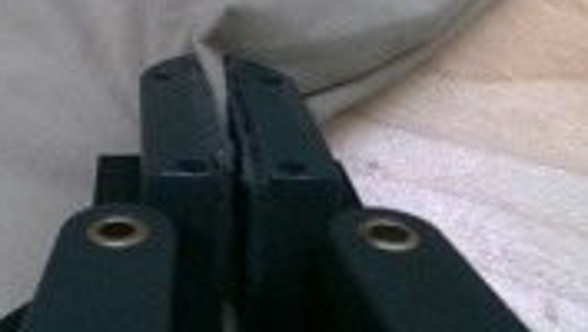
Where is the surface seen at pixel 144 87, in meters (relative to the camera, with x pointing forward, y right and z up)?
(0.091, -0.019, 0.010)

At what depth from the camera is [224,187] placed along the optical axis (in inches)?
3.15

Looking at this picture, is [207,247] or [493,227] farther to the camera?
[493,227]

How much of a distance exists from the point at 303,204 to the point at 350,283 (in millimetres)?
12

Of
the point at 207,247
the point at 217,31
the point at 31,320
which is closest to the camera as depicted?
the point at 31,320

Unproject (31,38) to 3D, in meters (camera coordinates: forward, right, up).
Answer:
(0.101, -0.039, 0.019)

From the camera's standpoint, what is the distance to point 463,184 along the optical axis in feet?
0.39

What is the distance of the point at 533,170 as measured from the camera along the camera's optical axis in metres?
0.12

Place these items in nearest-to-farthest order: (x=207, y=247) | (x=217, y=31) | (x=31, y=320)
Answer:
(x=31, y=320)
(x=207, y=247)
(x=217, y=31)

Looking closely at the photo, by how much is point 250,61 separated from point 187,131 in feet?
0.07

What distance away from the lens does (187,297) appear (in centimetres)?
7.7

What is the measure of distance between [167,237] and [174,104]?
0.92 inches

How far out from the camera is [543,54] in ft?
0.43

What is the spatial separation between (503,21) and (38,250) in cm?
8.4

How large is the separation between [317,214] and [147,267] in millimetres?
21

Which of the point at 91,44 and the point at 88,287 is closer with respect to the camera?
the point at 88,287

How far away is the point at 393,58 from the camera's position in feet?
0.35

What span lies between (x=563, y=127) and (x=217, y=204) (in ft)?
0.23

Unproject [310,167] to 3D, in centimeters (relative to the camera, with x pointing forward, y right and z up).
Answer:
(7.9, 0.1, 0.0)

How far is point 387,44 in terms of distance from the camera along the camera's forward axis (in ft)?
0.34

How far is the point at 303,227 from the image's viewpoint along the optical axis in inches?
3.10

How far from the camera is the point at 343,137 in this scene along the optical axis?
0.350ft
